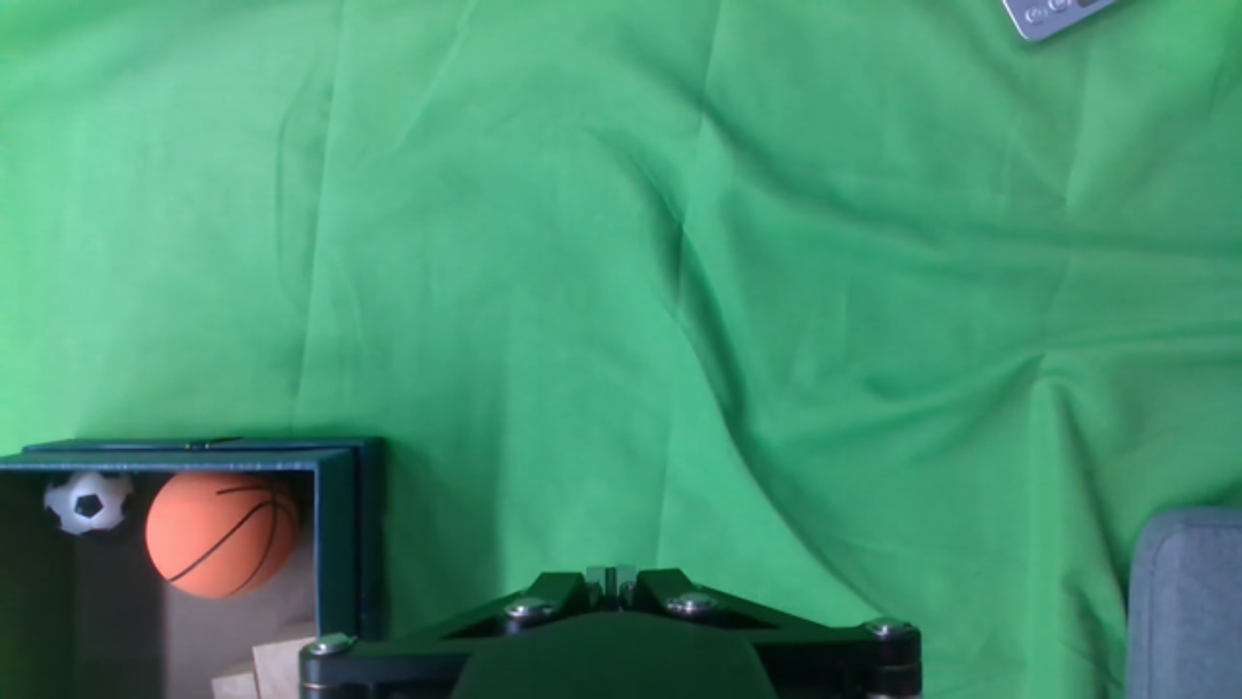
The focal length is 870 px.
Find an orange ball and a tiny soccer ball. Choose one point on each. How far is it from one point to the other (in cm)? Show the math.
Orange ball: pixel (222, 532), depth ≈ 35.4 cm
Tiny soccer ball: pixel (86, 503), depth ≈ 37.8 cm
Difference across the image ≈ 6.9 cm
Depth difference = 37.8 - 35.4 = 2.4 cm
Distance = √(difference across the image² + depth difference²) = √(6.9² + 2.4²) = 7.3 cm
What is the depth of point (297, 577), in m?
0.420
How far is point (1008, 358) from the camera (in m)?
0.425
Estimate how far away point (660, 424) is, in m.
0.424
